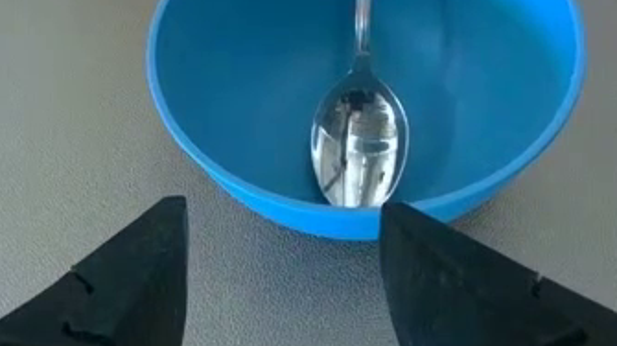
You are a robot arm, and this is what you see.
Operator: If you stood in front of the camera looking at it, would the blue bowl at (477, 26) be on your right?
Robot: No
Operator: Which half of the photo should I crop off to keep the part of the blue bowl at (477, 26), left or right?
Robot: Left
